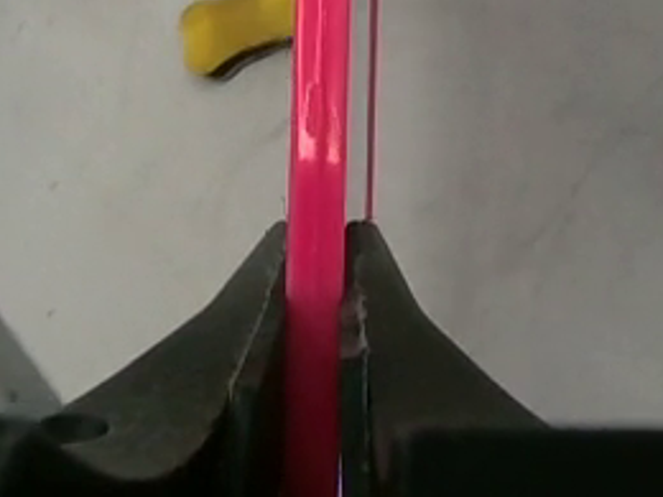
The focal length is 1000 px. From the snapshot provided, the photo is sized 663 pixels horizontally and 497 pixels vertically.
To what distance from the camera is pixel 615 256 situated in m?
0.410

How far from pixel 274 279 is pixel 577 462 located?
0.081m

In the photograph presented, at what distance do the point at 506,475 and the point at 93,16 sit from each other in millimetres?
551

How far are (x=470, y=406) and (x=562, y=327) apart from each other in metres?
0.347

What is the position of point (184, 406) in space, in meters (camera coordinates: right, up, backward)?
(-0.012, -0.012, -0.082)

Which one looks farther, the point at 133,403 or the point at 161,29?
the point at 161,29

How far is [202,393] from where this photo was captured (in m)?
0.086

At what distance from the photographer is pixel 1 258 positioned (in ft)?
1.843

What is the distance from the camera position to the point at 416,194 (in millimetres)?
453

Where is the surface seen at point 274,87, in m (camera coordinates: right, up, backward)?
(-0.028, 0.080, -0.493)

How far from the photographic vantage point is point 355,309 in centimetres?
10.7

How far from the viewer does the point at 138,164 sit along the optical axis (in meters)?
0.526

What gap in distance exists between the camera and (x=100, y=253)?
1.740 ft

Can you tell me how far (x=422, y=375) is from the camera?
8.9cm

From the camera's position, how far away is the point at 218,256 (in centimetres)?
49.7

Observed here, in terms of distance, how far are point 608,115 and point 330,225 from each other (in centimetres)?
33.2

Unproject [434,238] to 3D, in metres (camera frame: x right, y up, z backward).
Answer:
(0.046, 0.005, -0.447)

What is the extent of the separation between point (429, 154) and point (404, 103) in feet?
0.092

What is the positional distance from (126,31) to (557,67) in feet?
0.793
